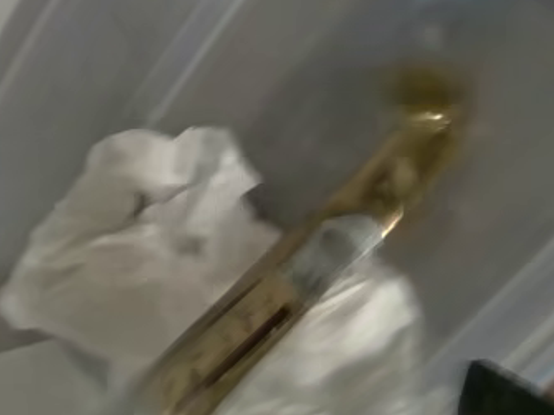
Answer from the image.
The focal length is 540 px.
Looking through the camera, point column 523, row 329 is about 20.1cm away.
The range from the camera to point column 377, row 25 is 22.2cm.
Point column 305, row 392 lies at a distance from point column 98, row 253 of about 9.9cm.
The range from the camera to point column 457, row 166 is 20.9cm.
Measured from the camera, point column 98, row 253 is 21.9cm away.
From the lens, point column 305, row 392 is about 19.5cm away.
